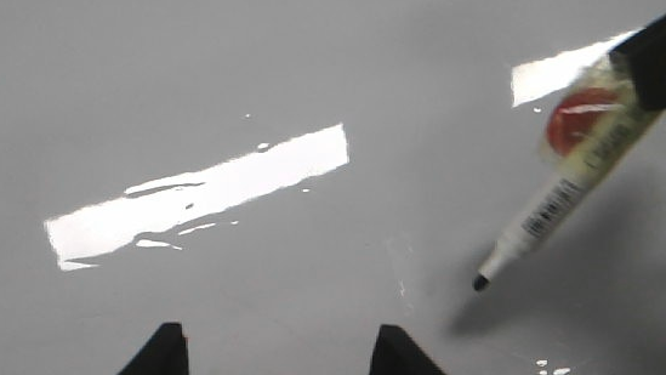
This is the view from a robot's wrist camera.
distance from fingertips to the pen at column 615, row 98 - 17 centimeters
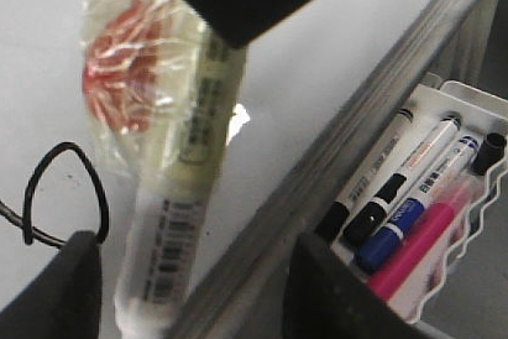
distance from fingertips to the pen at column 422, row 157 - 39 centimeters
